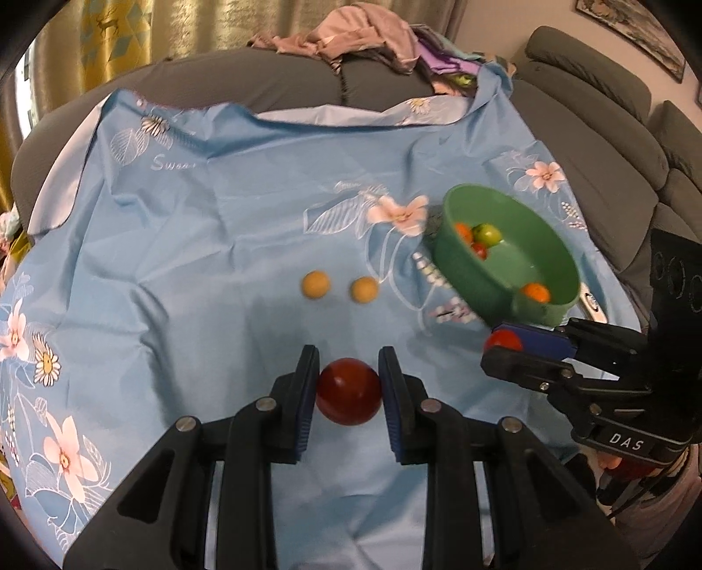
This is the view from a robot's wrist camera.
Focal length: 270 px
Input: So how far away from us is point (496, 406) in this picture? A rough figure will do.
Output: About 0.19 m.
Input: Could you estimate how far point (400, 197) is from the camera? A rough figure will do.
Output: About 0.38 m.
Input: What's the range from the camera to point (293, 420)? A rough figure will do.
Output: About 0.07 m.
